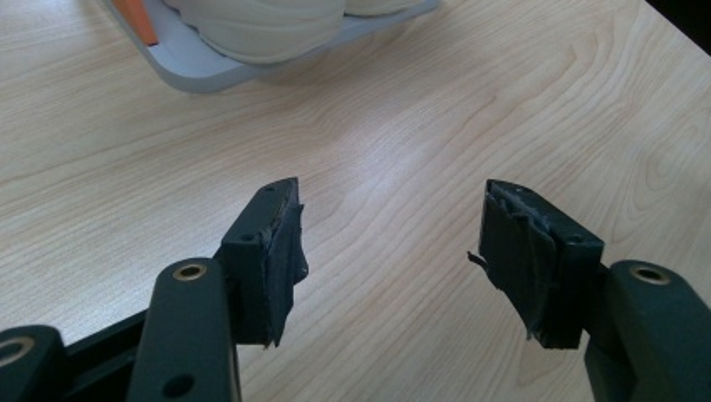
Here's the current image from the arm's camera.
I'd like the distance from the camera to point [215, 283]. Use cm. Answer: About 6.5 cm.
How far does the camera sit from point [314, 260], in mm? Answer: Depth: 179 mm.
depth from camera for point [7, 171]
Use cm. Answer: 15.7 cm, roughly.
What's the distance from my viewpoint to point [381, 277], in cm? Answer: Close to 18.5 cm.
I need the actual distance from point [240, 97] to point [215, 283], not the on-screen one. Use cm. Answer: I get 16.6 cm.
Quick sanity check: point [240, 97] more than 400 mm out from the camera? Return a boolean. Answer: false
